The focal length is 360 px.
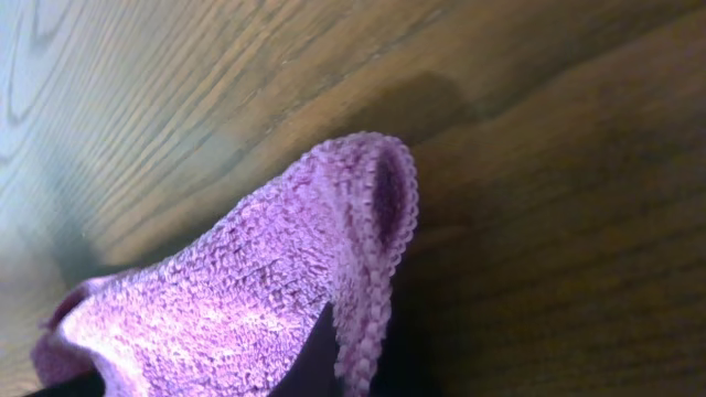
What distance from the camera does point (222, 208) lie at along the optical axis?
13.8cm

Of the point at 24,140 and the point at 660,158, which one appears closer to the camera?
the point at 660,158

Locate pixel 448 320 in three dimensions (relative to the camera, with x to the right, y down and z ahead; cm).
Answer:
(2.4, 3.0, 8.6)

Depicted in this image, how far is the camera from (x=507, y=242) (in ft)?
0.25

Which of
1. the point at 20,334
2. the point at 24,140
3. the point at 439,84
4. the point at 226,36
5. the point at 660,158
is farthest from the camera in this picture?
the point at 20,334

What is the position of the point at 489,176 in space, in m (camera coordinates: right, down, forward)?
(0.030, -0.004, 0.077)

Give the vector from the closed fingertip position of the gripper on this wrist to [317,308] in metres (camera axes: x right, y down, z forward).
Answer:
(-0.009, -0.002, 0.009)

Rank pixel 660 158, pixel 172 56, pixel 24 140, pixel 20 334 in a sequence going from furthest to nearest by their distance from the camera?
pixel 20 334, pixel 24 140, pixel 172 56, pixel 660 158

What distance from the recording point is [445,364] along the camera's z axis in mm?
87

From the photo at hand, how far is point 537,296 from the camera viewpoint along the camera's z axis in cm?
7.3

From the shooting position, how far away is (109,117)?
0.642 ft

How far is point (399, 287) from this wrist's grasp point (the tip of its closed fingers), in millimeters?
18

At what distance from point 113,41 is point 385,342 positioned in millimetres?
207

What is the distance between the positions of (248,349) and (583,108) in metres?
0.12

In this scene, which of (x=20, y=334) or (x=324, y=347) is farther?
(x=20, y=334)

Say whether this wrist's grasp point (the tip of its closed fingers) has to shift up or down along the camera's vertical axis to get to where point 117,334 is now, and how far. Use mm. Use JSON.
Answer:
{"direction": "down", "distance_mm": 32}

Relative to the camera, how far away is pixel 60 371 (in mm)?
217

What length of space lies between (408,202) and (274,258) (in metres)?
0.05

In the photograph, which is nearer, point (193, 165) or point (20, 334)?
point (193, 165)

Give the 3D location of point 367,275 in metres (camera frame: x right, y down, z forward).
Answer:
(0.004, 0.018, 0.080)

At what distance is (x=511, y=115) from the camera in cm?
7.4

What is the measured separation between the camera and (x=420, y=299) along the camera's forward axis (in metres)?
0.09

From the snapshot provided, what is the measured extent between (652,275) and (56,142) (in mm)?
330

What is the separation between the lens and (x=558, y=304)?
7.1 cm

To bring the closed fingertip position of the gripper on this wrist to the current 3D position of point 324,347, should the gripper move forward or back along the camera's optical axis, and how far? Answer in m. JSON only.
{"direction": "back", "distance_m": 0.027}

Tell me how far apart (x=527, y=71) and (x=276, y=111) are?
0.244ft

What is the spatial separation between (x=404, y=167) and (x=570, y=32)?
0.04 meters
